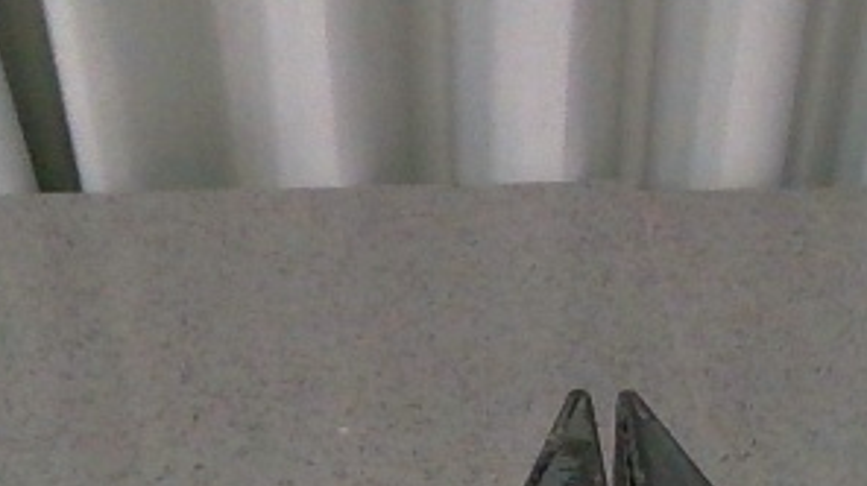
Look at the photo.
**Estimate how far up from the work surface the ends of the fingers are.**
0.286 m.

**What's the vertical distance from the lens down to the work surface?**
0.356 m.

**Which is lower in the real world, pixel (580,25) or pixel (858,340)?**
Pixel (858,340).

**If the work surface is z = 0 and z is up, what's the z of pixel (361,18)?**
0.092 m.

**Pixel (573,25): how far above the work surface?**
0.096 m.

